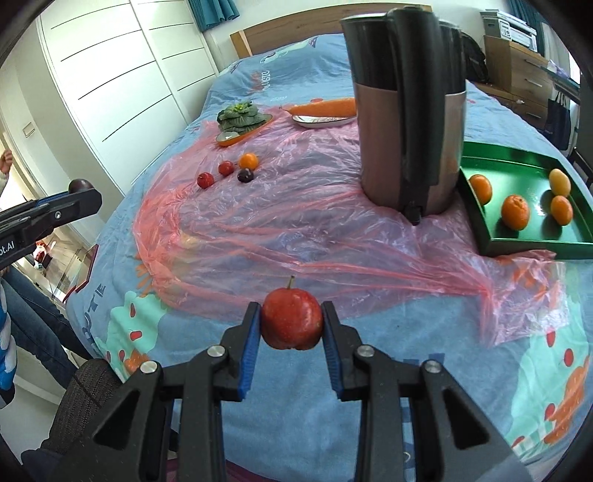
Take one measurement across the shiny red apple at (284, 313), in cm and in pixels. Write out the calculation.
True span ≈ 3.0 cm
Endpoints: (261, 313), (321, 313)
Apparent span = 321 - 261 = 60 px
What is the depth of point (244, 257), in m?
0.28
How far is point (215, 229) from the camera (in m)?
0.34
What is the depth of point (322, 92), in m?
0.67
